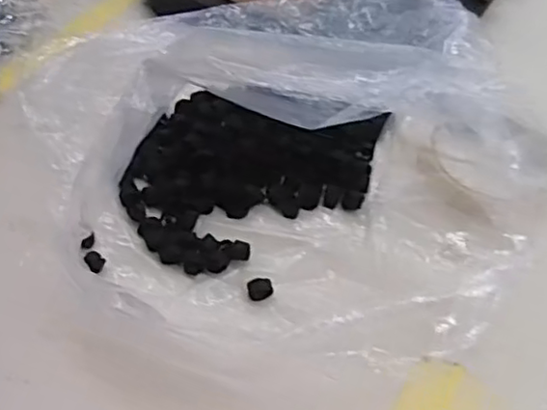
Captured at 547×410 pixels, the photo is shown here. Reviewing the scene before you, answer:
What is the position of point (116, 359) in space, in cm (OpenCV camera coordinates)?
(-9.1, 8.9, 36.6)

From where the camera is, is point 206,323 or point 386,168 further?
point 386,168

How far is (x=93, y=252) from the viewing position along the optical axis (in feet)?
1.34

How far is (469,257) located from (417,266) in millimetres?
33

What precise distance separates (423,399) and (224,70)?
20.9cm

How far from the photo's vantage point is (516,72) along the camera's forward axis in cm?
58.4

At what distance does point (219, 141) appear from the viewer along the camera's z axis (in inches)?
18.10

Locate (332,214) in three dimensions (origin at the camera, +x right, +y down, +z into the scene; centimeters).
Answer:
(3.6, 0.6, 45.9)

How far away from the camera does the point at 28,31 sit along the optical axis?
53.2 cm

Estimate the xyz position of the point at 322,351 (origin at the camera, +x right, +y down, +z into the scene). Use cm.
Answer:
(2.5, 8.3, 38.4)

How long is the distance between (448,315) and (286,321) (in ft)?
0.29

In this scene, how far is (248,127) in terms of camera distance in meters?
0.47

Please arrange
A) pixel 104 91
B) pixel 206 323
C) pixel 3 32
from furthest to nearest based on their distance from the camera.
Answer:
pixel 3 32
pixel 104 91
pixel 206 323

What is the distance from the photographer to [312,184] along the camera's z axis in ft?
1.51

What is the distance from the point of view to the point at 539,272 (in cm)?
44.0

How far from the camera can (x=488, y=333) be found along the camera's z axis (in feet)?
1.33

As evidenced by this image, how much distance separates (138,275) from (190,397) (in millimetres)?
87

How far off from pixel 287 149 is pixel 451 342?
0.532 ft

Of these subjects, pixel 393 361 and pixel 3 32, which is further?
pixel 3 32

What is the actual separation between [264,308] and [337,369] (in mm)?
55

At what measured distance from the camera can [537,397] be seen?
394mm

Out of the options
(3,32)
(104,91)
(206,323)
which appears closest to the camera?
(206,323)
